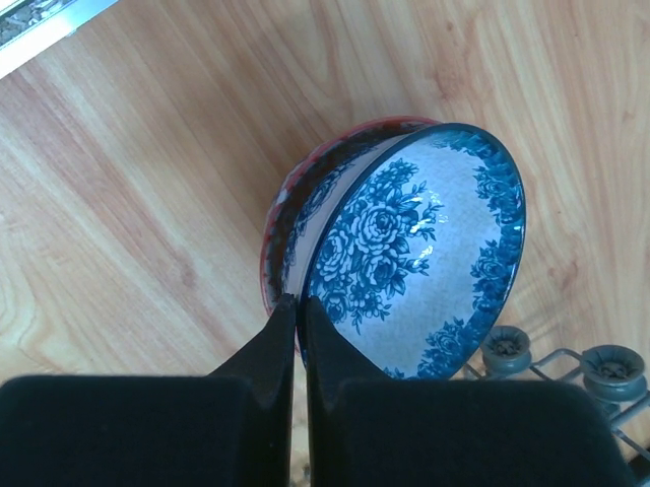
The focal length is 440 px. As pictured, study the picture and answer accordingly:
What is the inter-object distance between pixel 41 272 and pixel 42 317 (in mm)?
23

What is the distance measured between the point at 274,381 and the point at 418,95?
19.3 centimetres

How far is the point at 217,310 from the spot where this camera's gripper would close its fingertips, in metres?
0.095

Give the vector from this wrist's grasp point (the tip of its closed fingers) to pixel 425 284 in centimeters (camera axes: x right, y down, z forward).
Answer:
(5.4, -0.1, 5.4)

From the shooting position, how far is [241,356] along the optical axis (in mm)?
90

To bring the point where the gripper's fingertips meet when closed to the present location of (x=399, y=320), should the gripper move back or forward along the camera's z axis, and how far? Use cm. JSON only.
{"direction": "forward", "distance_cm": 5.1}

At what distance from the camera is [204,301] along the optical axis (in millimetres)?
225

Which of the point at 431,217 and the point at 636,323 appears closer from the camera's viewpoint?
the point at 431,217

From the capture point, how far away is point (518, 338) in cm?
28.1

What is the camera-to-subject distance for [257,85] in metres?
0.198

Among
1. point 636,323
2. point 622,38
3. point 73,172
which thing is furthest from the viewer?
point 636,323

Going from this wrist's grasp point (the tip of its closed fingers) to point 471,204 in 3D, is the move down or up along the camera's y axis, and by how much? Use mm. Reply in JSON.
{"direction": "up", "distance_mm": 37}

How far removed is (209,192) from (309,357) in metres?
0.135

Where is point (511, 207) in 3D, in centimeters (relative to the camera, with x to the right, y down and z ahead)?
(7.9, -1.5, 19.0)

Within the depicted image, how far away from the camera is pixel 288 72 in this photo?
20.1 cm

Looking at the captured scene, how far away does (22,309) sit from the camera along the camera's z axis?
192 millimetres

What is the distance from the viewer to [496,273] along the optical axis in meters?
0.201

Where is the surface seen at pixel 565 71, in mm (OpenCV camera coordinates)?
(139, -100, 260)

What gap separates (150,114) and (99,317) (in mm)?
100

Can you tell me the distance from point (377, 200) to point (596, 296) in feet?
0.832

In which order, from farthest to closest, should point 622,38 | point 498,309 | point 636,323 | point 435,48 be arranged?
point 636,323 → point 622,38 → point 435,48 → point 498,309

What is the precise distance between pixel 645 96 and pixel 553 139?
7.5 cm

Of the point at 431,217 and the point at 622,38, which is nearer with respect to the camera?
the point at 431,217

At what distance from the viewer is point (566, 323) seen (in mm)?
343

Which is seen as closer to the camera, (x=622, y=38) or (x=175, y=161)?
(x=175, y=161)

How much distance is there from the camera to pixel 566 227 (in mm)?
307

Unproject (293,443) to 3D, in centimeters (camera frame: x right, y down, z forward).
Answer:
(-0.5, 3.1, 6.7)
